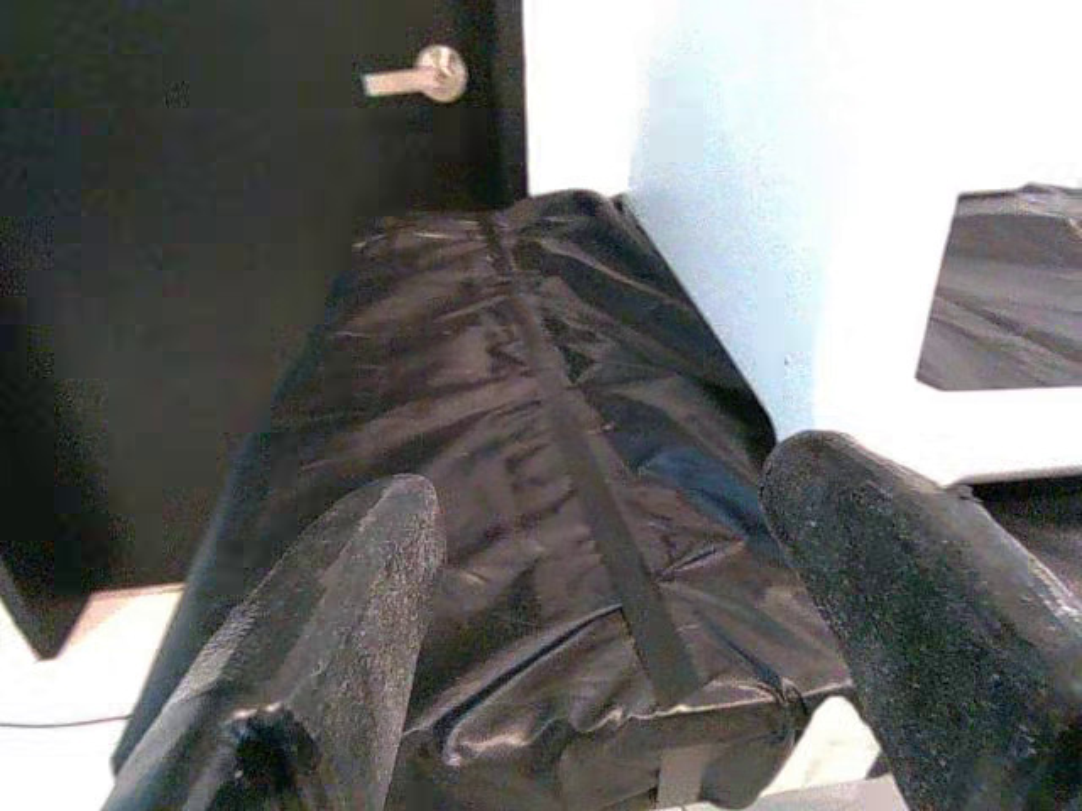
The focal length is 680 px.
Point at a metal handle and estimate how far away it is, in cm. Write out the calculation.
Position in the image: (423, 73)
Opposite edges: (369, 73), (467, 73)
Size in pixels = 467 - 369 = 98 px
Actual size ≈ 12.0 cm
Distance = focal length × actual size / size in pixels = 680 × 12.0 / 98 = 83.3 cm
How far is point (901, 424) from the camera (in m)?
0.284
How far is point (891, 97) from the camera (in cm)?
23.0
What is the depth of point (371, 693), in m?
0.072
